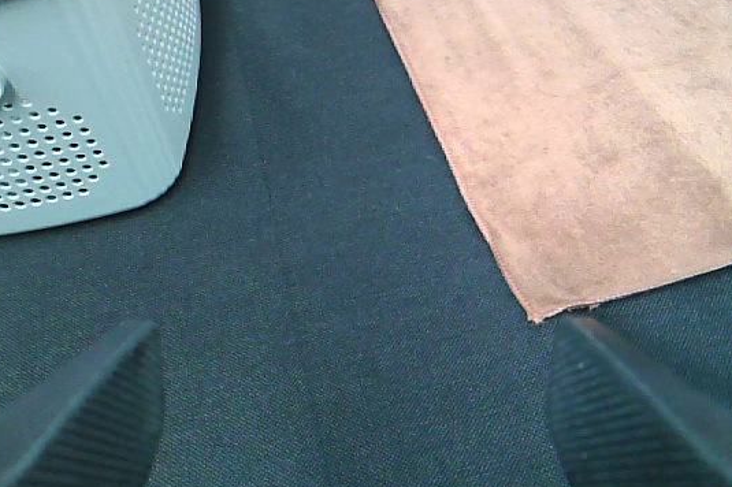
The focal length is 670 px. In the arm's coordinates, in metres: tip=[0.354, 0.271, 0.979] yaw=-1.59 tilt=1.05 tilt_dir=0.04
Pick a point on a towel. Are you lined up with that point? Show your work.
Towel: at (589, 82)
Spot straight below the gripper: below the image
Offset right in the image ≈ 0.158 m
Offset up in the image ≈ 0.332 m
Image right, in the arm's axes = (cos(yaw), sin(yaw)) = (cos(-1.59), sin(-1.59)) = (-0.019, -1.000)
Image up, in the arm's axes = (-sin(yaw), cos(yaw)) = (1.000, -0.019)
Move = offset right * image right + offset up * image up = 0.158 * (-0.019, -1.000) + 0.332 * (1.000, -0.019) = (0.329, -0.164) m
Target = tip + move = (0.354, 0.271) + (0.329, -0.164) = (0.683, 0.107) m
Length of the move = sqrt(0.329^2 + (-0.164)^2) = 0.368 m
Lined up (within 0.02 m)? 0.368 >= 0.02, so no
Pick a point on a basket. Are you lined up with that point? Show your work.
Basket: at (56, 97)
Spot straight below the gripper: below the image
Offset right in the image ≈ -0.172 m
Offset up in the image ≈ 0.220 m
Image right, in the arm's axes = (cos(yaw), sin(yaw)) = (cos(-1.59), sin(-1.59)) = (-0.019, -1.000)
Image up, in the arm's axes = (-sin(yaw), cos(yaw)) = (1.000, -0.019)
Move = offset right * image right + offset up * image up = -0.172 * (-0.019, -1.000) + 0.220 * (1.000, -0.019) = (0.223, 0.168) m
Target = tip + move = (0.354, 0.271) + (0.223, 0.168) = (0.577, 0.439) m
Length of the move = sqrt(0.223^2 + 0.168^2) = 0.279 m
Lined up (within 0.02 m)? 0.279 >= 0.02, so no
